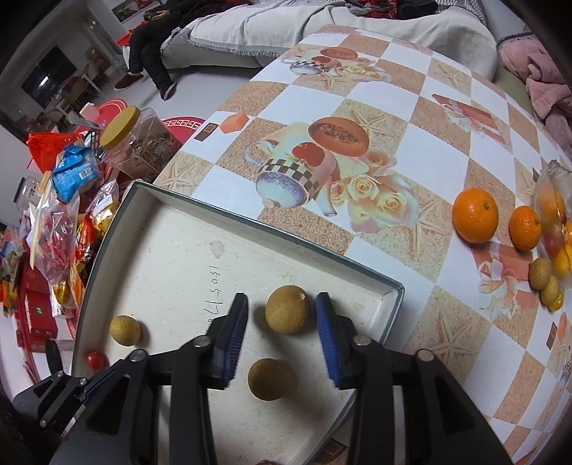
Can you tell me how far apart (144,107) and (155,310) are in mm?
2001

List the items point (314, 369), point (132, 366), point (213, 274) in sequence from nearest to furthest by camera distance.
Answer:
point (132, 366), point (314, 369), point (213, 274)

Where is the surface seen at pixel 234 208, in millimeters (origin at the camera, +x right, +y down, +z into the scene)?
(-35, -27, 164)

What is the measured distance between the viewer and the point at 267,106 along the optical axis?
192 millimetres

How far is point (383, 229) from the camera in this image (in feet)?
0.447

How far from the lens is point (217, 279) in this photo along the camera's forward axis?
0.476 feet

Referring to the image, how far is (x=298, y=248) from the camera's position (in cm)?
11.9

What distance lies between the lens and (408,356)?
0.069 m

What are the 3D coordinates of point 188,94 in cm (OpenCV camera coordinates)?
(-65.3, -105.6, 119.2)

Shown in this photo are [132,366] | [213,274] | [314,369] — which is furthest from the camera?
[213,274]

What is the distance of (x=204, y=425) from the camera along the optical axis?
0.140 ft

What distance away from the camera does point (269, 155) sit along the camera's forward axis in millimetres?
171

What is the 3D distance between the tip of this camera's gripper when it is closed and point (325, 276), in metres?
0.032

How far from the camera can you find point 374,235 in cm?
13.7

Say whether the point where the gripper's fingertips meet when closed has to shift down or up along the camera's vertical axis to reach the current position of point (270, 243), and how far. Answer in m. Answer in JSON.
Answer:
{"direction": "up", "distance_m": 0.037}

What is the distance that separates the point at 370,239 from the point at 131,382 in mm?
149

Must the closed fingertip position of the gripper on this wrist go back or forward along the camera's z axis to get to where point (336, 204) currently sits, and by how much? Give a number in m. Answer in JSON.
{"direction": "forward", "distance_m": 0.019}

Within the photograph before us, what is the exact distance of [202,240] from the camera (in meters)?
0.157

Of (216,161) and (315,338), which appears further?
(216,161)

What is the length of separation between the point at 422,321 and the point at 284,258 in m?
0.101

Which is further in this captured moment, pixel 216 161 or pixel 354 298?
pixel 216 161

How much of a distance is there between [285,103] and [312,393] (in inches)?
9.67

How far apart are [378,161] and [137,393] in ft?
0.640

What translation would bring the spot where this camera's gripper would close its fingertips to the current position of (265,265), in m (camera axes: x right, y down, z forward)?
(-0.011, -0.023, 0.013)

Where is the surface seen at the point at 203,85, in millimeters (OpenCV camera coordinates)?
(-546, -1122, 1184)

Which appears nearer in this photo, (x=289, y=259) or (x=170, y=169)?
(x=289, y=259)

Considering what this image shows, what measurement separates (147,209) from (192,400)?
6.85 inches
